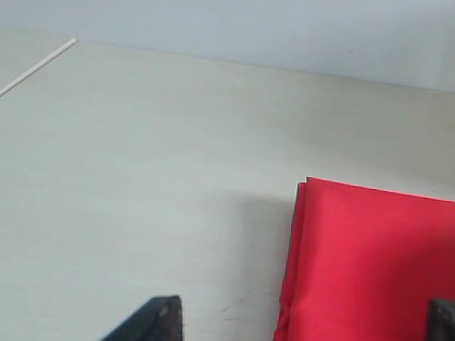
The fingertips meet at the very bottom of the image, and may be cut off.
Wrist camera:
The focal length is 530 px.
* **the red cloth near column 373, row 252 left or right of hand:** right
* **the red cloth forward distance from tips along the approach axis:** 238mm
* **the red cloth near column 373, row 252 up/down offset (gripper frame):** down: 100mm
